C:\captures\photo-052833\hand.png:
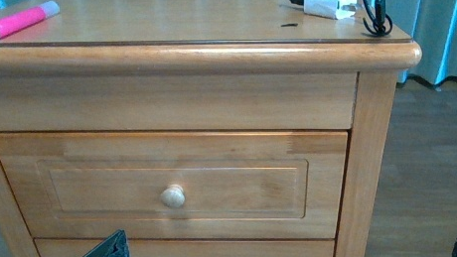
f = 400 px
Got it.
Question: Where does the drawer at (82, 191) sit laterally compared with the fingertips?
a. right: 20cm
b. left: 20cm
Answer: b. left: 20cm

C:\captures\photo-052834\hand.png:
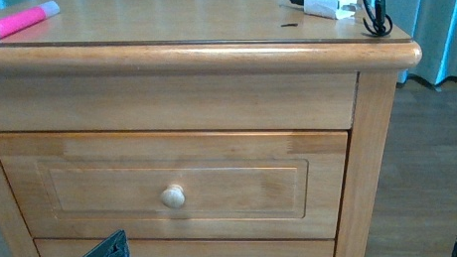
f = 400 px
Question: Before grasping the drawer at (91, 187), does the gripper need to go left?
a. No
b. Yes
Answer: b. Yes

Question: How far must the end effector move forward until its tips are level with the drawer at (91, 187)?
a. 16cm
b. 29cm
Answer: b. 29cm

